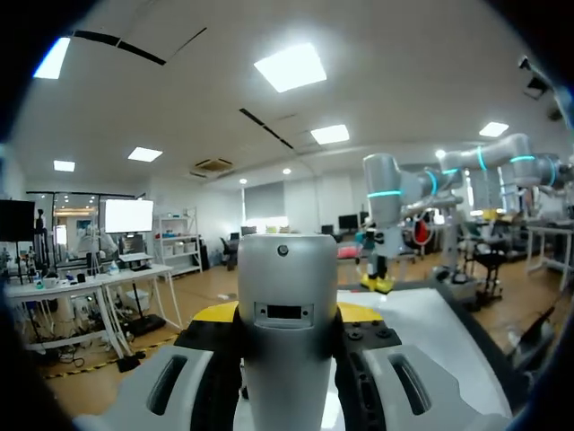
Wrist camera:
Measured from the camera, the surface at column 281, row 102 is 216.2 cm away.
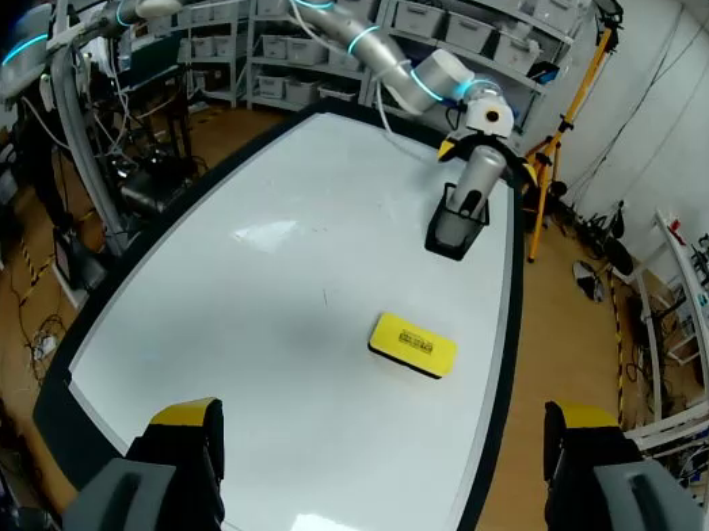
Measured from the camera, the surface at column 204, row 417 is 7.5 cm away.
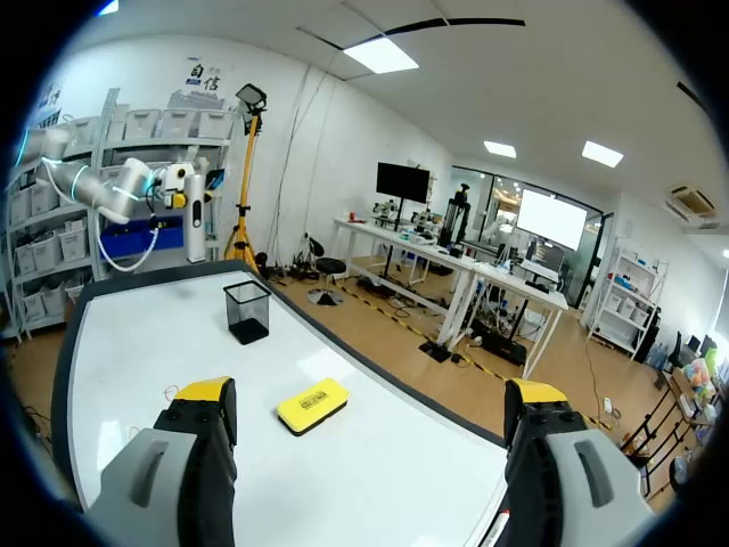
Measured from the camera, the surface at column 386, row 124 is 329.1 cm away.
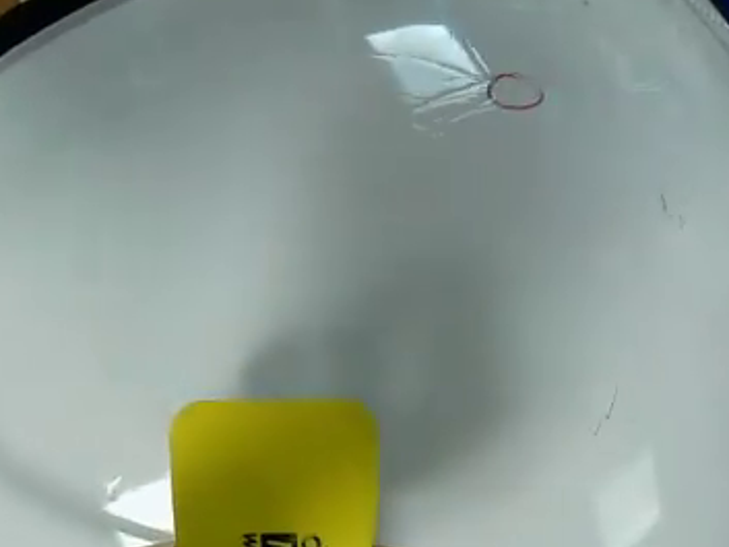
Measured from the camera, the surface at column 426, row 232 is 17.7 cm away.
